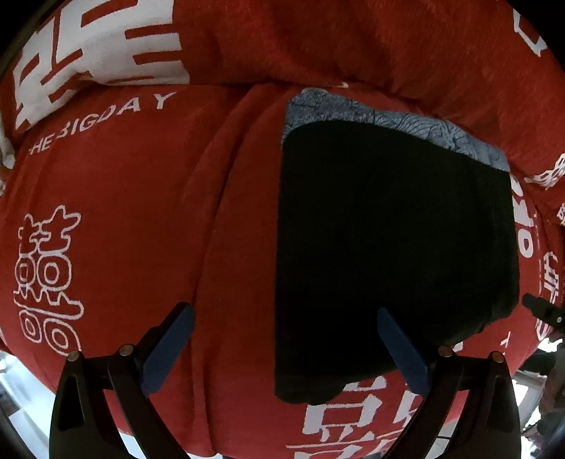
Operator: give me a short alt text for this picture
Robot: a folded dark cloth with a grey edge lies on red printed fabric in front of a robot gripper.
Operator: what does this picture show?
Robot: it shows a gripper reaching toward a black piece of fabric with a grey band, lying on a red cloth with white lettering and drawings.
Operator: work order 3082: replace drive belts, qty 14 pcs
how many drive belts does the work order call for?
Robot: 14 pcs
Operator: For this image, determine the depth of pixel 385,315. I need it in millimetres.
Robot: 93 mm
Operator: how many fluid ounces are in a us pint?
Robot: there are 16 us fluid ounces in a us pint.
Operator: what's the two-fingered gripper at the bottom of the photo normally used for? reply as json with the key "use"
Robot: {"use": "grasping and picking things up"}
